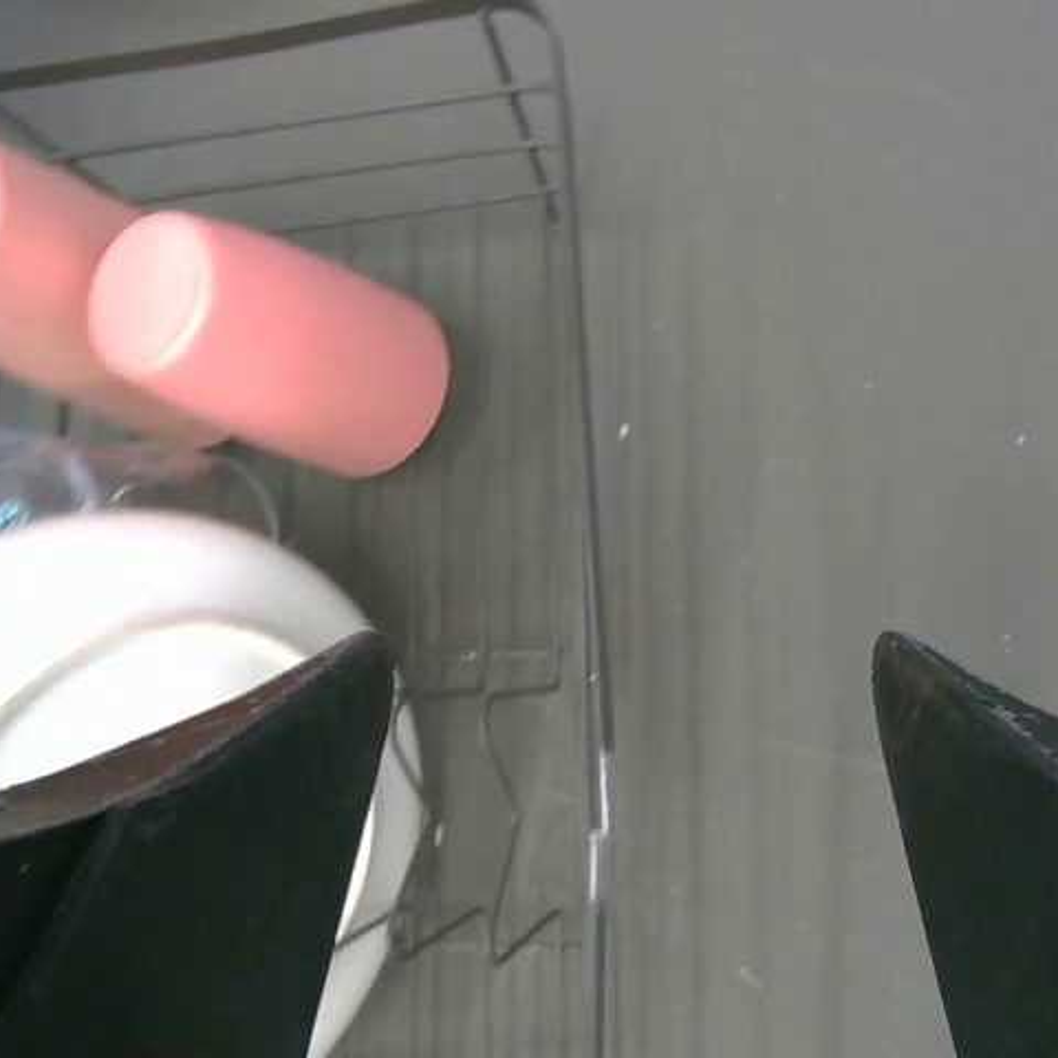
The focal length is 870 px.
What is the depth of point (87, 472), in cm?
28.2
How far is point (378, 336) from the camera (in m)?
0.313
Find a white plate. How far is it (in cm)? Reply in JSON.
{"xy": [82, 611], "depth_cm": 23.6}
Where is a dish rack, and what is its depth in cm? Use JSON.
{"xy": [395, 137], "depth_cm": 41.4}
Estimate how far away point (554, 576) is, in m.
0.369
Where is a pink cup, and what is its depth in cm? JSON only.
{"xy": [228, 320], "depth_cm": 26.0}
